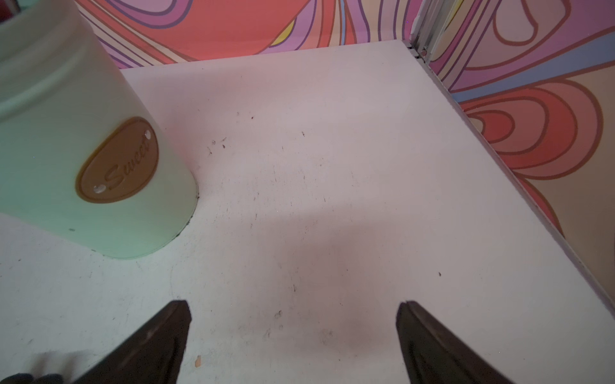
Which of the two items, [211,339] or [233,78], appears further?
[233,78]

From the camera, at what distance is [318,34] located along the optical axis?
390mm

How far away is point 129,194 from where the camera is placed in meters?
0.149

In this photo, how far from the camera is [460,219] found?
21.7cm

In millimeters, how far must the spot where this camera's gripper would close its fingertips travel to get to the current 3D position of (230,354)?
101

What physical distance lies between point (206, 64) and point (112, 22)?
14.8 centimetres

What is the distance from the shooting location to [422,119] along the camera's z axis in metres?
0.292

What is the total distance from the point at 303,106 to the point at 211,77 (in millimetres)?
154

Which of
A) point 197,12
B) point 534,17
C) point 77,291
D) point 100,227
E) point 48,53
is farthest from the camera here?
point 197,12

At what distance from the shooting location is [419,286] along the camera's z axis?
0.183m

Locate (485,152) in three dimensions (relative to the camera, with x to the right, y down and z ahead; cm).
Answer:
(23.3, -4.6, 26.8)

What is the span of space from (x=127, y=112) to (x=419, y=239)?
24.8 cm

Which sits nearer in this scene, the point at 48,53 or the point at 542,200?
the point at 48,53

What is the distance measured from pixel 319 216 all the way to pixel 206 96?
0.769 ft

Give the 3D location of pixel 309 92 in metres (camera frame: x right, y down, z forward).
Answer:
(0.017, -0.136, 0.315)

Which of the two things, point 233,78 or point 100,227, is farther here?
point 233,78

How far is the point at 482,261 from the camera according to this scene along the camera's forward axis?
7.68 inches

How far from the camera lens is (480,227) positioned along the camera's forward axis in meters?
0.212

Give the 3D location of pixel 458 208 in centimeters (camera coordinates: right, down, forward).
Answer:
(16.6, 1.6, 22.3)

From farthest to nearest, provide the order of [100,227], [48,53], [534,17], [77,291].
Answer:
[534,17], [77,291], [100,227], [48,53]

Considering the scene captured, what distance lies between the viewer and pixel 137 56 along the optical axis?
1.216 feet

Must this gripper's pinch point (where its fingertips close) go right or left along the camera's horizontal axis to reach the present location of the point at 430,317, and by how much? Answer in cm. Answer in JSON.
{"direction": "right", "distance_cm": 4.8}

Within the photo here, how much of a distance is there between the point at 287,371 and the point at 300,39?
0.447m

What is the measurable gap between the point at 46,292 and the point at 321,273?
229 millimetres

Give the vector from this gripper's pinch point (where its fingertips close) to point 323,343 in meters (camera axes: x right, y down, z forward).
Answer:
(0.018, 0.056, 0.067)

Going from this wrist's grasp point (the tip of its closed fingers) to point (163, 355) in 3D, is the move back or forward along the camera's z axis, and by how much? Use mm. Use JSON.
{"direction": "back", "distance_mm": 17}

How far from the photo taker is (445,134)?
279 mm
